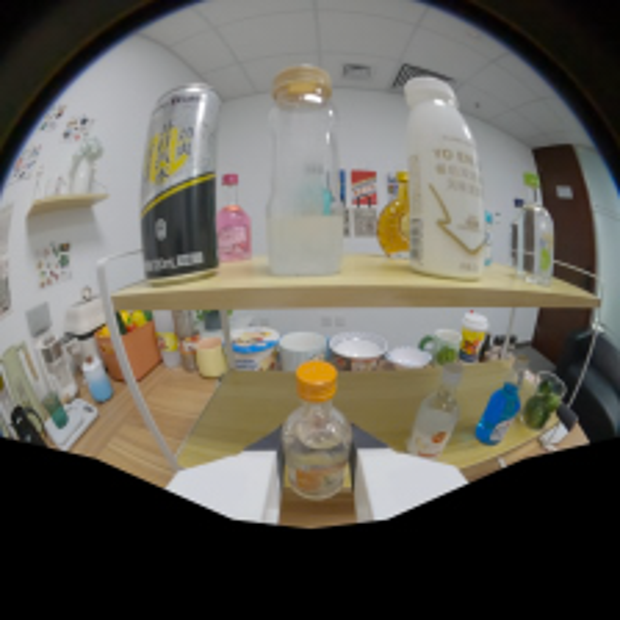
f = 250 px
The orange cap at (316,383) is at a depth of 8.8 cm.
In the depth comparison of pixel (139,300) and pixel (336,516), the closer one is pixel (139,300).
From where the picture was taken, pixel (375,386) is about 30.7 cm away.
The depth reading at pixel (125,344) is 49.2 cm.
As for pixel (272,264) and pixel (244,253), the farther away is pixel (244,253).
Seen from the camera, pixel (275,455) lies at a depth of 9.2 cm.
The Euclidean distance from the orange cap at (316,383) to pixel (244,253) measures 18.7 cm.
